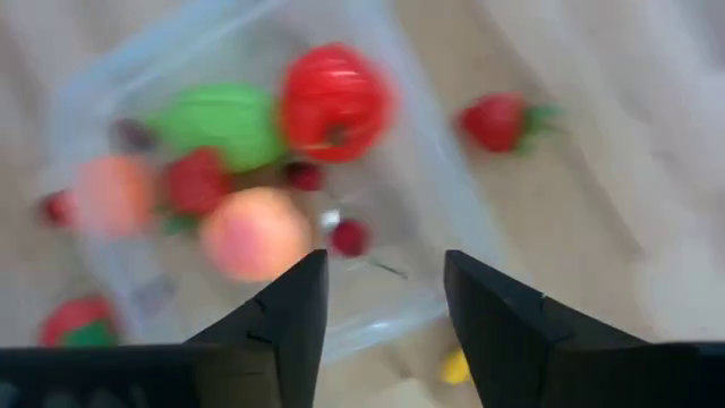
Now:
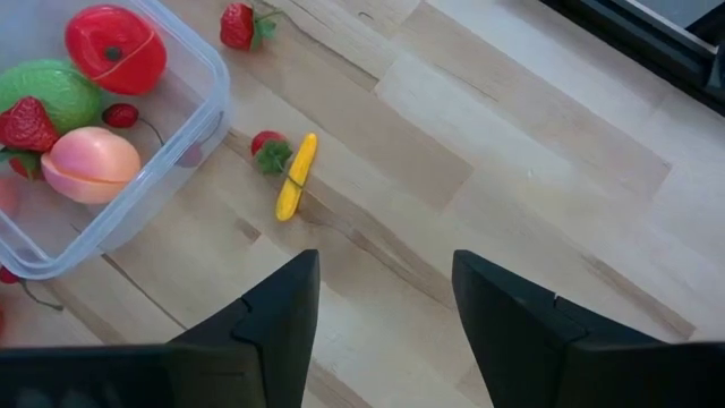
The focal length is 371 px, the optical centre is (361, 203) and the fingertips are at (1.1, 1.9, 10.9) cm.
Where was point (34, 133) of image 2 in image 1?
[204, 198]
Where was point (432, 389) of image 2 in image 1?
out of view
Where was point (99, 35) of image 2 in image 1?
[321, 104]
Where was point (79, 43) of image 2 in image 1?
[296, 109]
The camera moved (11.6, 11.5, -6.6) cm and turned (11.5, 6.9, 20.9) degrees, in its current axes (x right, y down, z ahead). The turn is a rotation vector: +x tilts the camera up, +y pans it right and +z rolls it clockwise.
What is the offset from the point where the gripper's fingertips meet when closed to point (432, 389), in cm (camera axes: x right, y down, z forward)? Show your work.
In image 1: out of view, so can't triangulate
Estimated depth ≈ 25.0 cm
Right of the camera = (x - centre x) · depth / focal length = (432 - 361) · 25.0 / 371 = 4.8 cm
Down from the camera = (y - centre y) · depth / focal length = (389 - 203) · 25.0 / 371 = 12.5 cm
Offset = (right, down, depth) - fingertips = (4.8, 12.5, 25.0) - (1.1, 1.9, 10.9) = (3.7, 10.6, 14.1) cm
Between the fingers? no
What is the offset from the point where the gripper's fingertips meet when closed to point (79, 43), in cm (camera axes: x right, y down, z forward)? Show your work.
In image 1: (296, 109)
Lens distortion: small
Without the rotation = (296, 109) rotated by (-11.5, -6.9, -20.9) degrees = (235, 220)
Shift in y = 220 - 43 = 177 px
Pixels from centre = 220 - 203 = 17 px
Depth = (focal length · move down - pixels from centre · move ahead) / shift = (371 · 11.5 - 17 · (-6.6)) / 177 = (4266.5 - (-112.2)) / 177 = 4378.7 / 177 = 24.7 cm
Right of the camera ≈ -19.1 cm
Down from the camera ≈ -10.8 cm
Offset = (right, down, depth) - fingertips = (-19.1, -10.8, 24.7) - (1.1, 1.9, 10.9) = (-20.2, -12.7, 13.8) cm
Between the fingers? no
